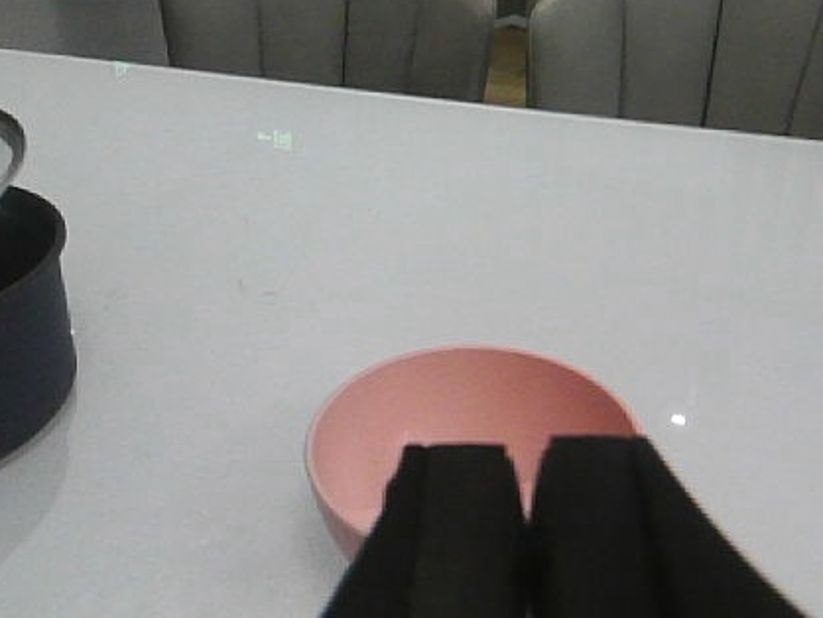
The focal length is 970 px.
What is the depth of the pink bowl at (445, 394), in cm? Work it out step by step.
True span ≈ 13.3 cm
Opposite edges: (310, 473), (611, 393)
Span in the image = √((611 − 310)² + (473 − 393)²) = 311 px
Depth = focal length × true span ÷ span in the image = 970 × 13.3 ÷ 311 = 41.5 cm
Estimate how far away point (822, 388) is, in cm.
54.2
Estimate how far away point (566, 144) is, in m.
0.855
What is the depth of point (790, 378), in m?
0.548
